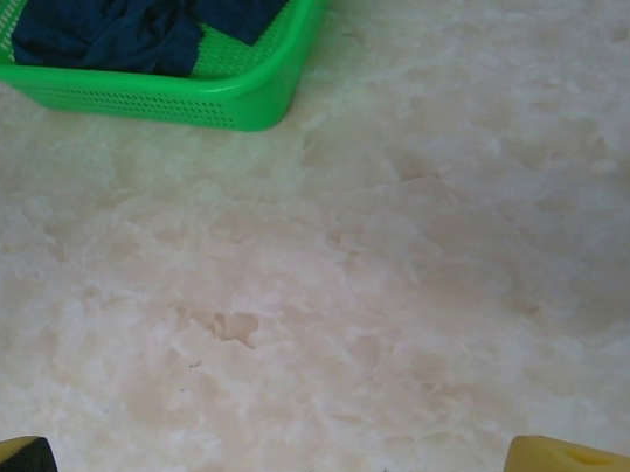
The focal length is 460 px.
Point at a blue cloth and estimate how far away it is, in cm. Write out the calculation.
Location: (125, 35)
Edges: (12, 38), (200, 38)
Size in the image = 200 - 12 = 188 px
True size: about 19.3 cm
Depth = focal length * true size / size in the image = 460 * 19.3 / 188 = 47.2 cm
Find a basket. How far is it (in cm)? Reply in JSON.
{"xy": [239, 88], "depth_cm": 33.8}
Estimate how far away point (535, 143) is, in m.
0.37
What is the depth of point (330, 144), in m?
0.41
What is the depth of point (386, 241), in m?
0.37
